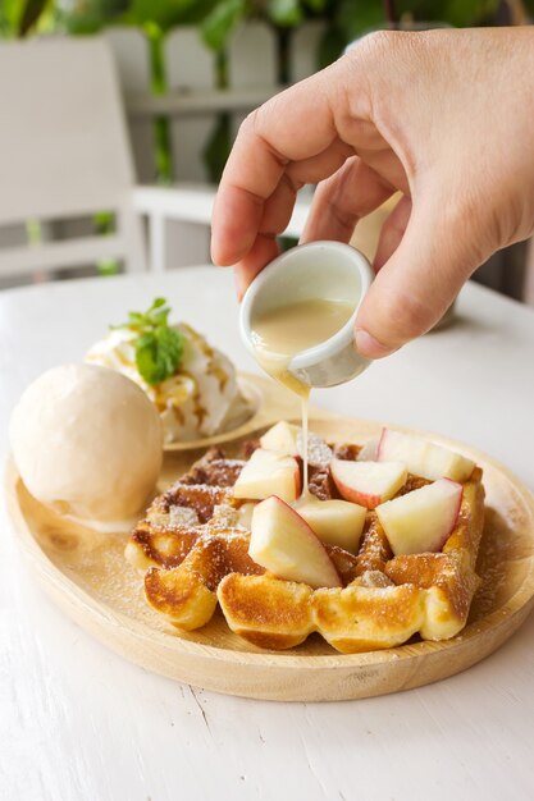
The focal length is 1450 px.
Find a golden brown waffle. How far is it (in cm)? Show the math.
Position in the image: (292, 609)
Endpoints: (126, 550), (474, 591)
Size in the image = √((474 − 126)² + (591 − 550)²) = 350 px
Real size ≈ 12.2 cm
Distance = focal length × real size ÷ size in the image = 1450 × 12.2 ÷ 350 = 50.5 cm
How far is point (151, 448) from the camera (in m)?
0.60
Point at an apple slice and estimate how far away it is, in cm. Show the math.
Position in the image: (423, 457)
Endpoints: (379, 442), (471, 472)
Size in the image = √((471 − 379)² + (472 − 442)²) = 97 px
Real size ≈ 3.8 cm
Distance = focal length × real size ÷ size in the image = 1450 × 3.8 ÷ 97 = 56.8 cm
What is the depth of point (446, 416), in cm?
69.3
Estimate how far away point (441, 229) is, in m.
0.49
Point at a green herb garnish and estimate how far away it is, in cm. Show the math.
Position in the image: (155, 342)
Endpoints: (154, 301), (160, 383)
Size in the image = √((160 − 154)² + (383 − 301)²) = 82 px
Real size ≈ 3.8 cm
Distance = focal length × real size ÷ size in the image = 1450 × 3.8 ÷ 82 = 67.2 cm
